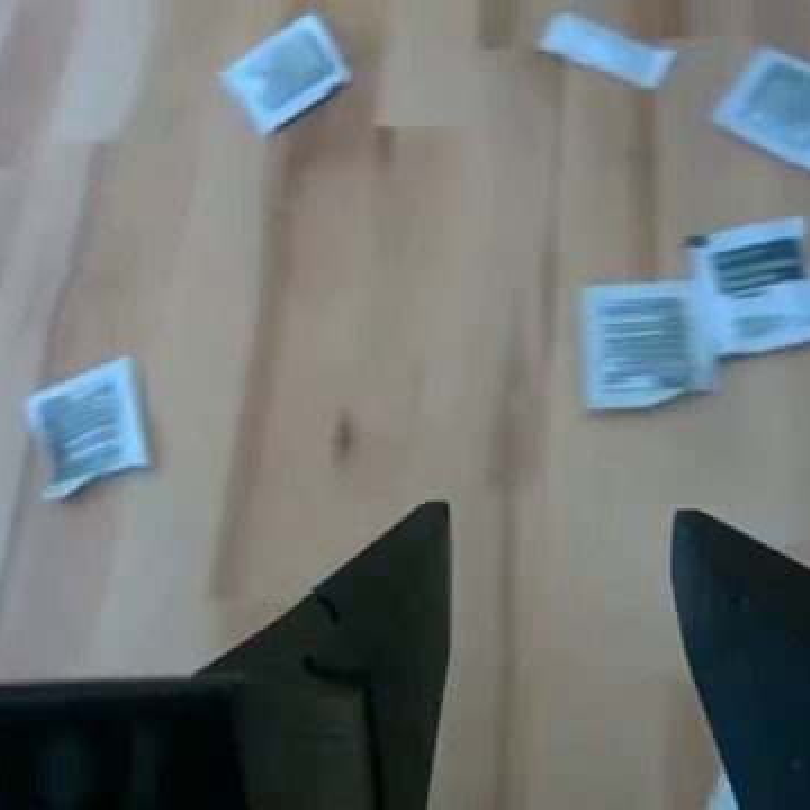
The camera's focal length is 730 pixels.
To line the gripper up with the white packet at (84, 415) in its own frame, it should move 19.4 centimeters to the left and 5.4 centimeters down.
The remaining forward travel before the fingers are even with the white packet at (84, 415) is 19.9 centimeters.
